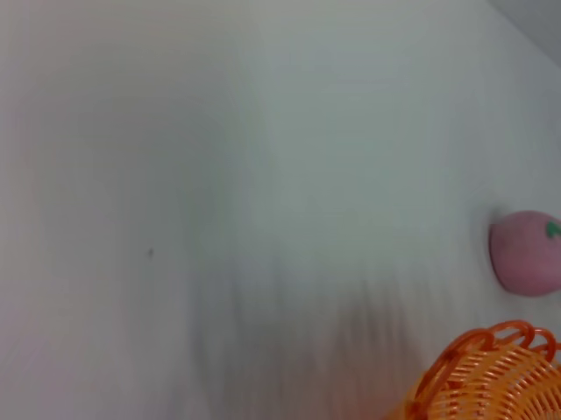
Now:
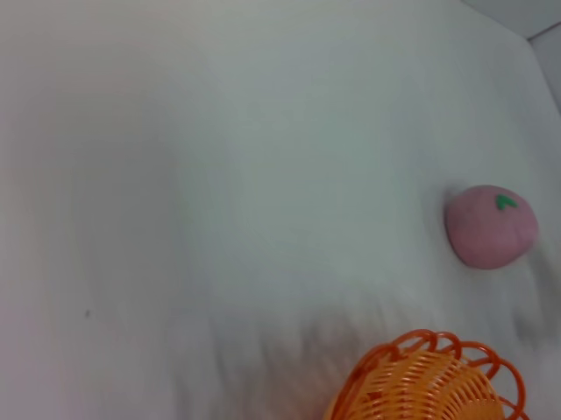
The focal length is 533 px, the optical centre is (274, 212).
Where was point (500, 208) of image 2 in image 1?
[550, 236]
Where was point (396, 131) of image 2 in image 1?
[453, 144]
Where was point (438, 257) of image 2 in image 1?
[480, 276]
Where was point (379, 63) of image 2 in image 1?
[444, 75]
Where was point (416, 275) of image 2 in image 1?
[458, 289]
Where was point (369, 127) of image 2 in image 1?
[429, 134]
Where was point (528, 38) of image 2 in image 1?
out of view
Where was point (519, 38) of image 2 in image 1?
out of view
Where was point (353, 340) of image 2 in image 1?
[394, 341]
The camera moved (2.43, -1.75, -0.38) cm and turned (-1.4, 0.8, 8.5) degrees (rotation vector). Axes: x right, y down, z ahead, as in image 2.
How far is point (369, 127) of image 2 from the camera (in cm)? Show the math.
Same point in image 1: (429, 134)
Lens distortion: small
Without the rotation = (429, 134) rotated by (1.4, -0.8, -8.5) degrees = (407, 99)
Shift in x = 407 - 369 = 38 px
Pixels from centre = 407 - 274 = 133 px
Depth = (focal length · move right - pixels from centre · move ahead) / shift = (533 · 2.43 - 133 · (-0.38)) / 38 = (1295.19 - (-50.54)) / 38 = 1345.73 / 38 = 35.4 cm
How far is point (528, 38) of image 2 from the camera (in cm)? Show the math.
Same point in image 1: out of view, so can't triangulate
Estimated depth ≈ 72.2 cm
